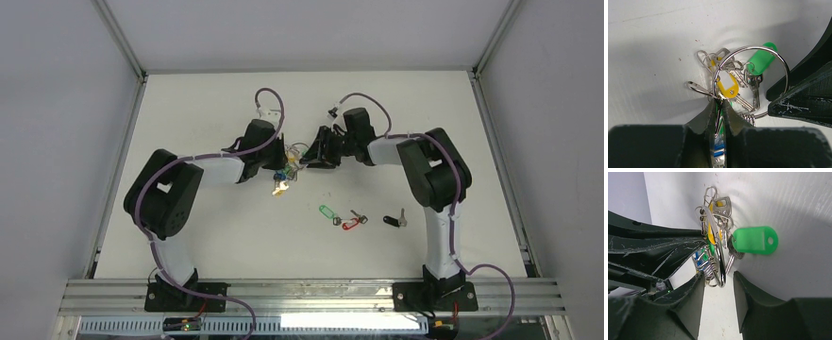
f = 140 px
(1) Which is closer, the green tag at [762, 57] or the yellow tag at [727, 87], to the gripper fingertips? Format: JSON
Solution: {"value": "yellow tag"}
